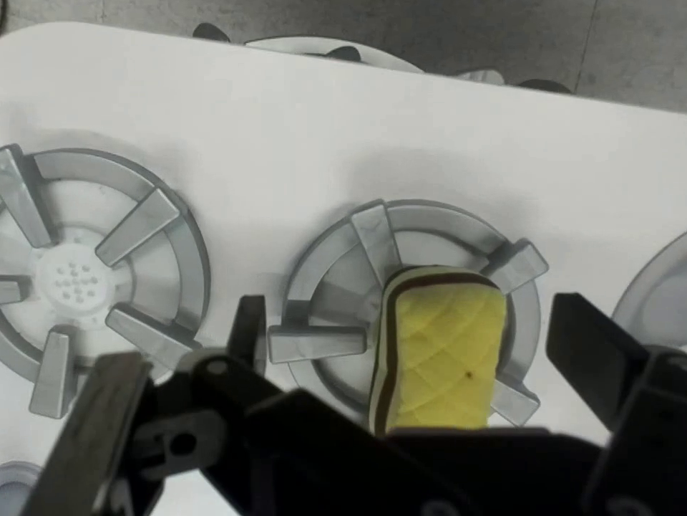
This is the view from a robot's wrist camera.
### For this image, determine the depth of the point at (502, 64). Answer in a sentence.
The point at (502, 64) appears at a camera distance of 0.655 m.

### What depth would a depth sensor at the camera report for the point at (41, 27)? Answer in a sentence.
Looking through the camera, the point at (41, 27) is about 0.250 m away.

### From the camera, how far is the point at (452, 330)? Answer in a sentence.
The distance from the camera to the point at (452, 330) is 0.200 m.

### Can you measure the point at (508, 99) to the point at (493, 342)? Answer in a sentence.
The point at (508, 99) and the point at (493, 342) are 0.126 m apart.

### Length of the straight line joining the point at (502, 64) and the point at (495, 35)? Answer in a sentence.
Between the point at (502, 64) and the point at (495, 35), the distance is 0.035 m.

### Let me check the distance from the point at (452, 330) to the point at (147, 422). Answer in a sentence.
The distance from the point at (452, 330) to the point at (147, 422) is 0.126 m.

